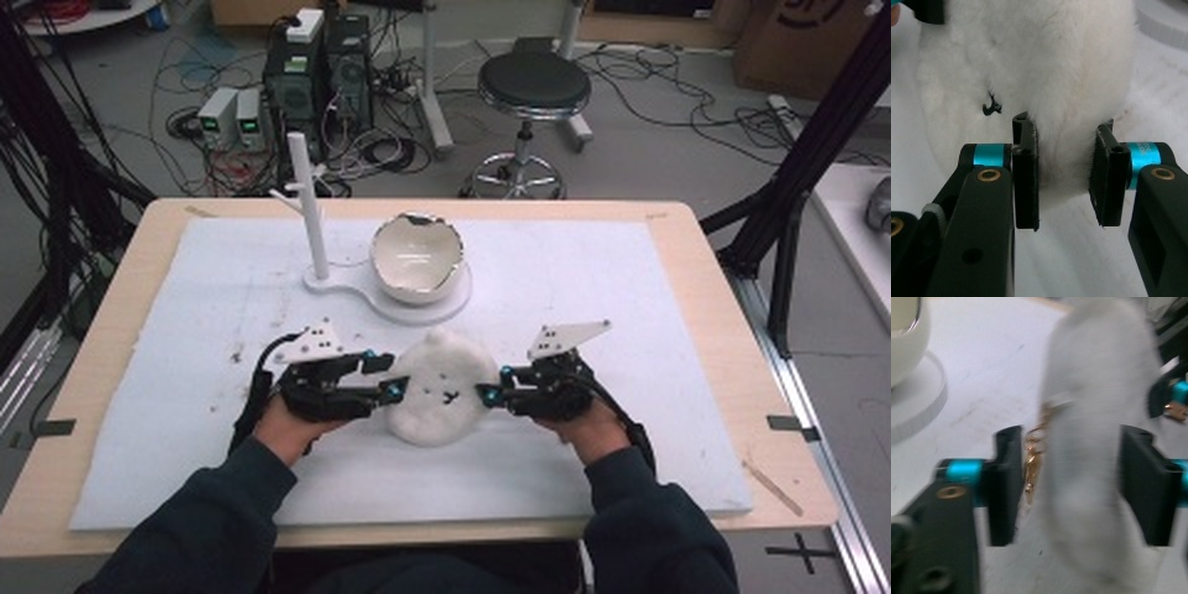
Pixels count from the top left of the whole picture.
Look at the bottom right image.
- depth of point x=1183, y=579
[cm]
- Estimated at 15.7 centimetres.
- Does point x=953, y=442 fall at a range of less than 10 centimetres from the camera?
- No
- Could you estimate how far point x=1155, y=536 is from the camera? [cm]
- The camera is 8.2 centimetres from point x=1155, y=536.
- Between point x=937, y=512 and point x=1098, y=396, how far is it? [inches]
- Somewhere around 3.6 inches.
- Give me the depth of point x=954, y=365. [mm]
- The depth is 290 millimetres.
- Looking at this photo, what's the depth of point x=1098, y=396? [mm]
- Close to 129 millimetres.
